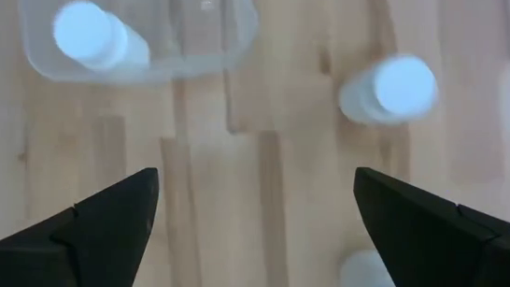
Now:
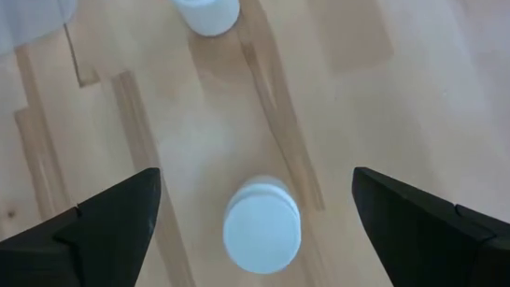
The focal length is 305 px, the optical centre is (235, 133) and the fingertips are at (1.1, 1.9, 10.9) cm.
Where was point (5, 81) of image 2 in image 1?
[158, 107]
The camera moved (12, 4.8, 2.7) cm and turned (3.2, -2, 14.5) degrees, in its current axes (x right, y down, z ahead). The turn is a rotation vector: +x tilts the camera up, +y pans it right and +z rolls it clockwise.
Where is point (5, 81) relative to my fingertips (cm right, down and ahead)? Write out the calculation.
Same point in image 1: (158, 107)
Lens distortion: small
Without the rotation = (158, 107) rotated by (-3.2, 2, -14.5) degrees = (167, 143)
Disparity in x = 167 - 5 = 162 px
Pixels from centre = 167 - 235 = -68 px
Depth = (focal length × move right - pixels from centre × move ahead) / disparity = (305 × 12 - (-68) × 2.7) / 162 = (3660 - (-183.6)) / 162 = 3843.6 / 162 = 23.7 cm
Right of the camera ≈ -18.1 cm
Down from the camera ≈ -4.0 cm
From the fingertips = (right, down, depth) - fingertips = (-18.1, -4.0, 23.7) - (1.1, 1.9, 10.9) = (-19.2, -5.9, 12.8) cm
Between the fingers? no
